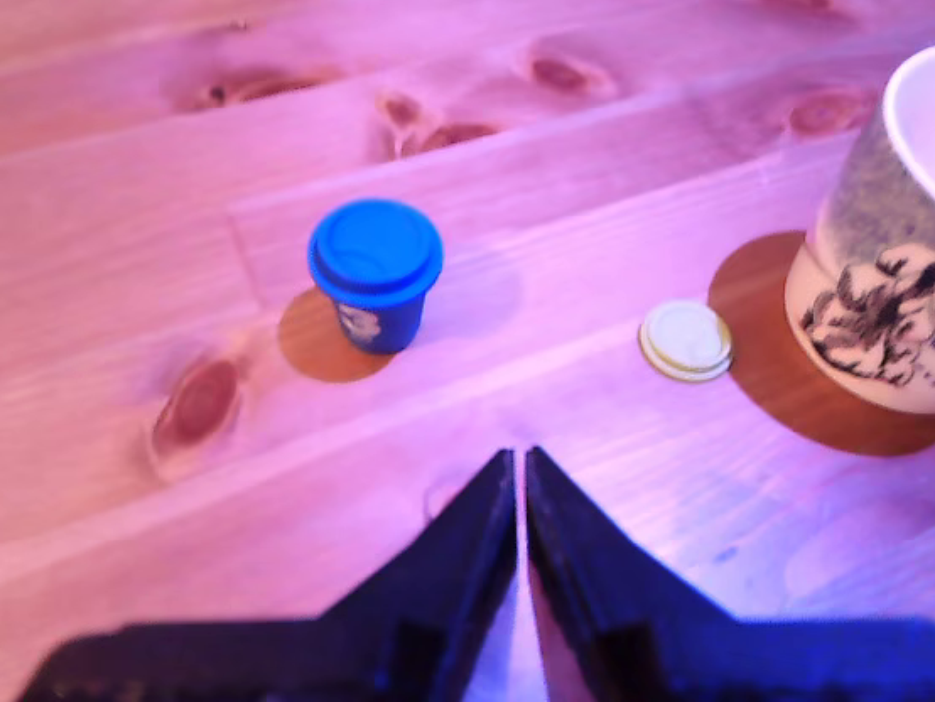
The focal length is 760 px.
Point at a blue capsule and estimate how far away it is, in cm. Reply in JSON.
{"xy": [377, 270], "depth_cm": 20.3}
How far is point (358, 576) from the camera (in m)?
0.200
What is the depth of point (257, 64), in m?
0.303
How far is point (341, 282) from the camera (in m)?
0.202
